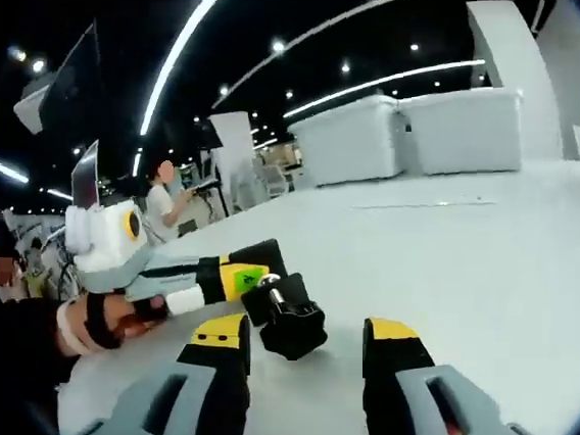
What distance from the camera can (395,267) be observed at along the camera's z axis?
0.613 ft

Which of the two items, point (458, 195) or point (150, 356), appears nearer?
point (150, 356)

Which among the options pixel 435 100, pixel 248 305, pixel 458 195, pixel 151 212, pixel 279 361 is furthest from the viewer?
pixel 151 212

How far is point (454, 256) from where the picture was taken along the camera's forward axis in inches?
6.33

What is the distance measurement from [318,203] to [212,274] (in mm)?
428

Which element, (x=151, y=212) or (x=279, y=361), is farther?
(x=151, y=212)

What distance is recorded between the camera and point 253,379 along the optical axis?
0.351 feet

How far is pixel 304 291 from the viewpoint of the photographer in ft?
0.51

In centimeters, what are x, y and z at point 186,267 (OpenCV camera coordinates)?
(-10.0, 4.7, 18.6)

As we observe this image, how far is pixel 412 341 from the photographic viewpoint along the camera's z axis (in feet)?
0.22

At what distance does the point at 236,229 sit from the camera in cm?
51.6

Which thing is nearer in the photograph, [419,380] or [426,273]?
[419,380]

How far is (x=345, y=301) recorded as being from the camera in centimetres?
16.3

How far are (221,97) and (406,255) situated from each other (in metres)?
4.61

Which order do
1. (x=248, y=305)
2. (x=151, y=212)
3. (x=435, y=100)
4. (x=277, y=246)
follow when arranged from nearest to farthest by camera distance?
(x=248, y=305), (x=277, y=246), (x=435, y=100), (x=151, y=212)

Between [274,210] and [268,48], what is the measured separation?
3.40 metres

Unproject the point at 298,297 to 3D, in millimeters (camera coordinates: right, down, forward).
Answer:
(6, 59, 151)

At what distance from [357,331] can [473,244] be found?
15.9cm

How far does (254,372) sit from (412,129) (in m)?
0.69

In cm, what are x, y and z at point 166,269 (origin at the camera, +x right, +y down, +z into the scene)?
(-11.9, 4.9, 17.8)

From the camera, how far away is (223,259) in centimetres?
19.9

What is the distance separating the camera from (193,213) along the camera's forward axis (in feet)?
6.41

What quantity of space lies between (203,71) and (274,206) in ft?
11.59
